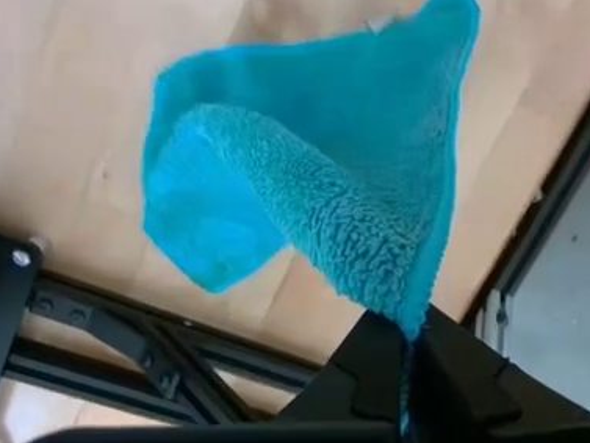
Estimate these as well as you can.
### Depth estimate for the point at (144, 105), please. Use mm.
325 millimeters

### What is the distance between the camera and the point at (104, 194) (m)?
0.340 meters

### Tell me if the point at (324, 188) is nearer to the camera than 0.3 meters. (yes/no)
yes

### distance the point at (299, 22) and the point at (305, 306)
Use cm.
19.3 centimeters

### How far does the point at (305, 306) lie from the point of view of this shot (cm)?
37.2 centimeters

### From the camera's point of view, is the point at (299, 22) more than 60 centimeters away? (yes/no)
no

